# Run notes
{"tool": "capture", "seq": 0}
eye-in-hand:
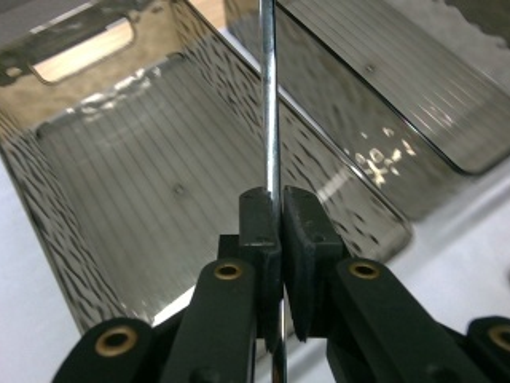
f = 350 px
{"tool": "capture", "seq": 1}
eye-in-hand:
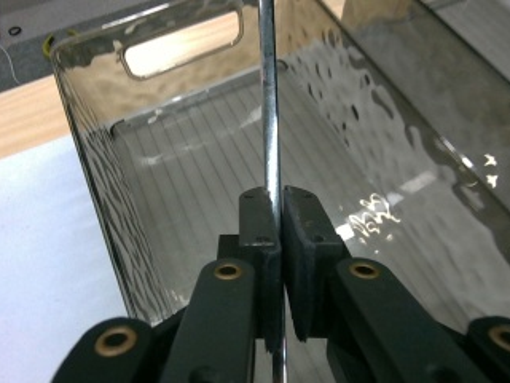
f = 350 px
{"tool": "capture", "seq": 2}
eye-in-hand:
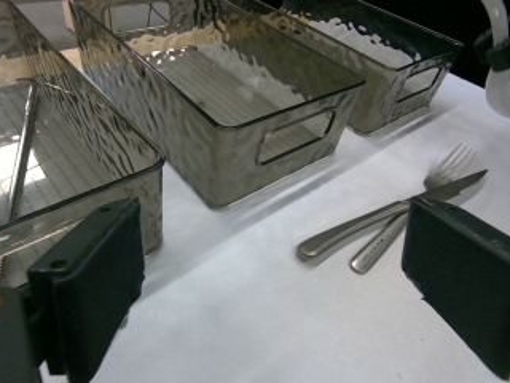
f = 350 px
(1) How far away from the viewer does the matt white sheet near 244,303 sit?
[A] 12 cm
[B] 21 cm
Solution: B
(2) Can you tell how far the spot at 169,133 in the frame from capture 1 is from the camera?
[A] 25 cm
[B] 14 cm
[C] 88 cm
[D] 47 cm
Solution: A
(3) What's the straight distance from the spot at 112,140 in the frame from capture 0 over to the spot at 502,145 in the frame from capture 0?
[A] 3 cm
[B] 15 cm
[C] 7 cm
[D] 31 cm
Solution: D
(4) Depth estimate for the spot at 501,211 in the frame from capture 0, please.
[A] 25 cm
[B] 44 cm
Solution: A
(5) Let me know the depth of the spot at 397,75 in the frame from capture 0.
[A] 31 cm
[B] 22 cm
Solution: A
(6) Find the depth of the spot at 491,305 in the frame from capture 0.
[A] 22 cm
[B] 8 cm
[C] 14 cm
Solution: A
